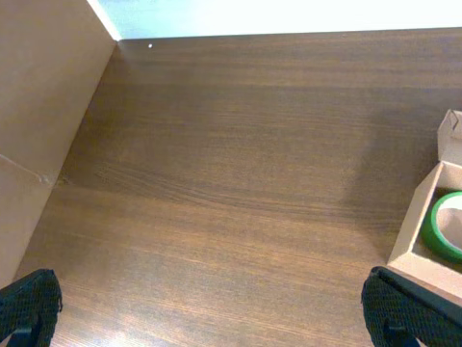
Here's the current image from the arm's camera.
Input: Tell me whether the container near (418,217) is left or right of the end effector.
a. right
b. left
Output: a
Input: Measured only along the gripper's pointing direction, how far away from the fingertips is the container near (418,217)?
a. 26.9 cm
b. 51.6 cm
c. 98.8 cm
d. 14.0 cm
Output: a
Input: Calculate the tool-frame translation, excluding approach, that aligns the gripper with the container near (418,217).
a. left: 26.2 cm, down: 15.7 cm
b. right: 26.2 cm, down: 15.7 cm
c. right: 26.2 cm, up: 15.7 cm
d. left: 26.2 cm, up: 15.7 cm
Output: b
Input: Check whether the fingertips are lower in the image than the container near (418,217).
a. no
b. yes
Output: b
